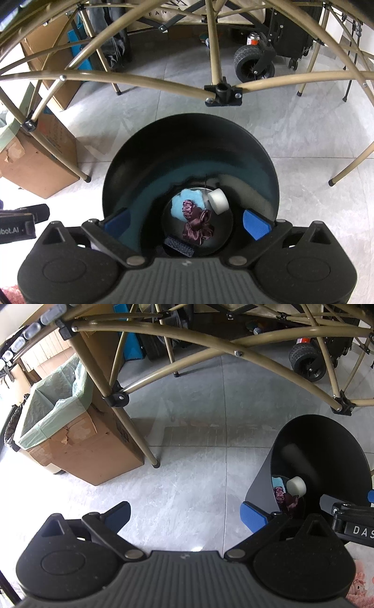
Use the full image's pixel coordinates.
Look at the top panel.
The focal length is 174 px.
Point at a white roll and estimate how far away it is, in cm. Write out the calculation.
Position in the image: (219, 201)
Edges: (212, 190), (223, 212)
Size in the image = √((223 − 212)² + (212 − 190)²) = 25 px
Actual size ≈ 5.9 cm
Depth = focal length × actual size / size in the image = 174 × 5.9 / 25 = 41.1 cm
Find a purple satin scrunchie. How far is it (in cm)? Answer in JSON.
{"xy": [197, 224], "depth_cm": 33.7}
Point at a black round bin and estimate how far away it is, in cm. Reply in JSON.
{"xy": [150, 149], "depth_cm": 26.5}
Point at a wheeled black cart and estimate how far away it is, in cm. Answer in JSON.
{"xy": [255, 63], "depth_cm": 55.7}
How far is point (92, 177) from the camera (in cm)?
52.7
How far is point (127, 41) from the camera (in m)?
0.524
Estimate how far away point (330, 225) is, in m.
0.383
